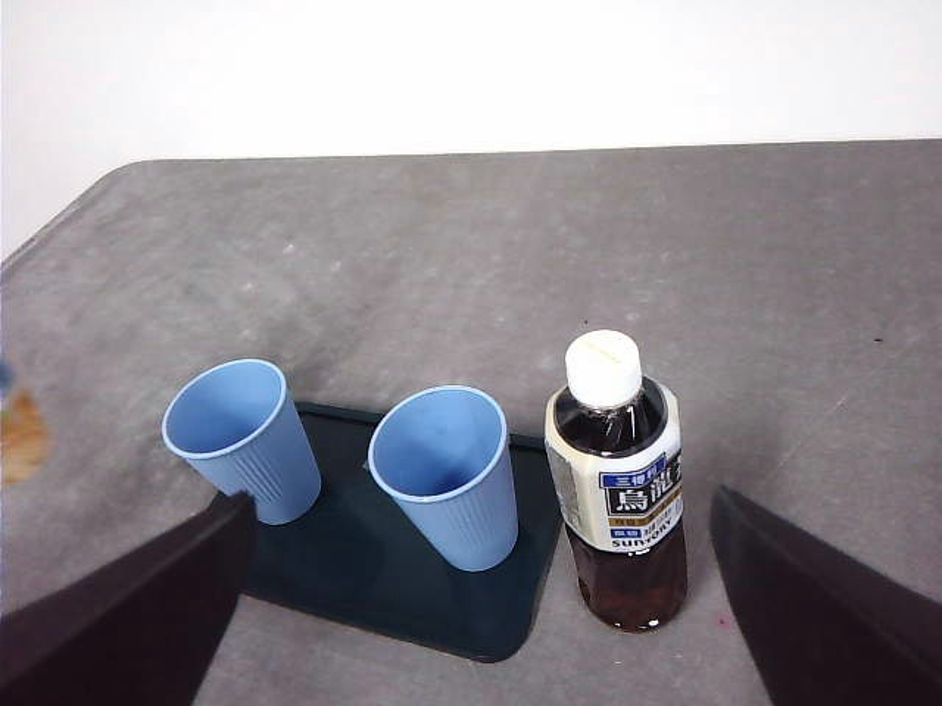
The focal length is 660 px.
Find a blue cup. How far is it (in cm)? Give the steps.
Pixel: (230, 422)
Endpoints: (190, 382), (320, 486)
Size in the image = √((320 - 190)² + (486 - 382)²) = 166 px
Real size ≈ 11.9 cm
Depth = focal length · real size / size in the image = 660 · 11.9 / 166 = 47.3 cm
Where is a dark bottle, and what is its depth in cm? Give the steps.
Pixel: (613, 422)
Endpoints: (556, 484), (679, 478)
Size in the image = √((679 - 556)² + (484 - 478)²) = 123 px
Real size ≈ 5.6 cm
Depth = focal length · real size / size in the image = 660 · 5.6 / 123 = 30.0 cm
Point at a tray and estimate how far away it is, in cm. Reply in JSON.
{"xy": [351, 562], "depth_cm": 45.8}
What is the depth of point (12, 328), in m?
0.750
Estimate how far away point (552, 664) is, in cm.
39.1
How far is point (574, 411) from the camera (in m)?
0.289
